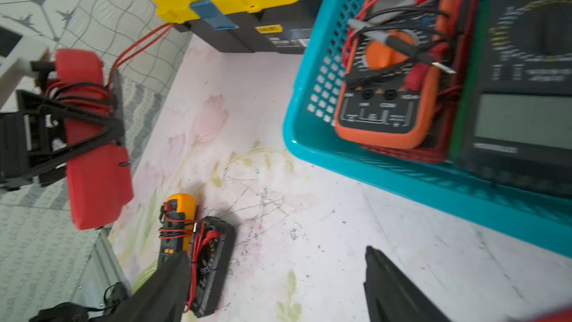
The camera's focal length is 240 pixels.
[request] Would a small rightward step of the gripper, as seen by the wrist camera, shrink its side-to-side gap to the black multimeter located at (x=537, y=143)?
[reply] yes
[request] If the black multimeter located at (x=537, y=143) were nudged away from the picture's centre line, which way would it travel, left or right?
[reply] right
